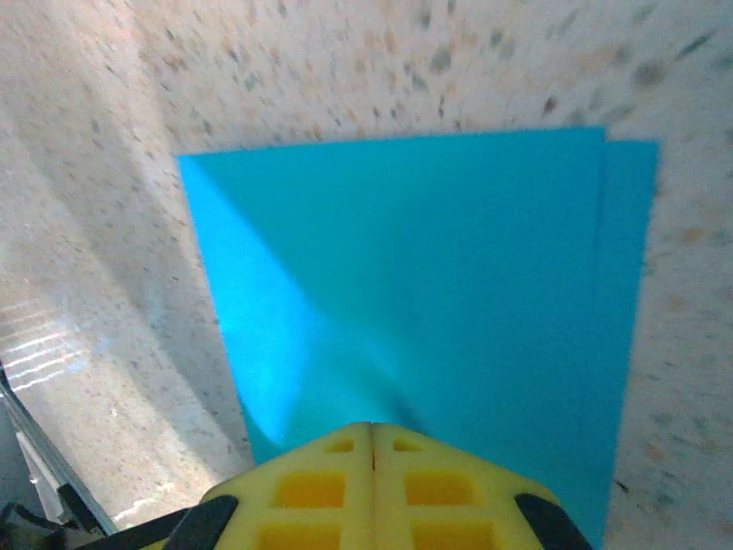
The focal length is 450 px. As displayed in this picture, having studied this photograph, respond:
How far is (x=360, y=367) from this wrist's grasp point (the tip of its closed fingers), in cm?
1.7

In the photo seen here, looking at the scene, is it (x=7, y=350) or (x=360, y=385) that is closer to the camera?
(x=360, y=385)

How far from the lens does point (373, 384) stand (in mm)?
98

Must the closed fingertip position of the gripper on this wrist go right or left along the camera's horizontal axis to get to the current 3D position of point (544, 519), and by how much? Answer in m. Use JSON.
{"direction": "right", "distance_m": 0.021}

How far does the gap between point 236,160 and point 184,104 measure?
0.028 m

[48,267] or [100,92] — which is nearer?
[100,92]

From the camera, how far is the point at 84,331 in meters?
0.243

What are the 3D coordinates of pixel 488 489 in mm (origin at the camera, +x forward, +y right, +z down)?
(65, 17, 30)

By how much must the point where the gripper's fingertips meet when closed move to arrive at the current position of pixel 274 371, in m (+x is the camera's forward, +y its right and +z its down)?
(0.027, -0.026, -0.010)

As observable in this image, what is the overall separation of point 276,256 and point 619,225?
7.1 cm

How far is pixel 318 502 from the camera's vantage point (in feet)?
0.240

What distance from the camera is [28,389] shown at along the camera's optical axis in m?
0.431

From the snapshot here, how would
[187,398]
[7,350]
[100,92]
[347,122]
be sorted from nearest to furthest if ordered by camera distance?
[347,122] < [100,92] < [187,398] < [7,350]

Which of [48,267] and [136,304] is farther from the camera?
[48,267]

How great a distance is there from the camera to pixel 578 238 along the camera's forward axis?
63 millimetres

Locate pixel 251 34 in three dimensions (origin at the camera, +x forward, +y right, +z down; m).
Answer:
(0.094, -0.025, -0.052)

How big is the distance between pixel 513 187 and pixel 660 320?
2.7cm

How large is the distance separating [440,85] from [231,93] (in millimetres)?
56

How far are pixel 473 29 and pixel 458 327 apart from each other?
0.155 feet

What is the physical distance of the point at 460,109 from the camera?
7.0 centimetres

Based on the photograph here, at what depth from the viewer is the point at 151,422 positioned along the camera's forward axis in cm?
21.4

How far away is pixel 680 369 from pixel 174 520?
130mm

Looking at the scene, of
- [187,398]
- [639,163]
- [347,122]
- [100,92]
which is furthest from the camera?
[187,398]

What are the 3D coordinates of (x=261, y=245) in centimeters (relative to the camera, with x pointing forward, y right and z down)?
(10.7, -2.5, -0.8)

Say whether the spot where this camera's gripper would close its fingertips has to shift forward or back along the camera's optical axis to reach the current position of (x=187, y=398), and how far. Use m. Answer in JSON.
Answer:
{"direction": "forward", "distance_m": 0.082}

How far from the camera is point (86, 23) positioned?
0.458ft

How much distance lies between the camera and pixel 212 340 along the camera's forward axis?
0.483 feet
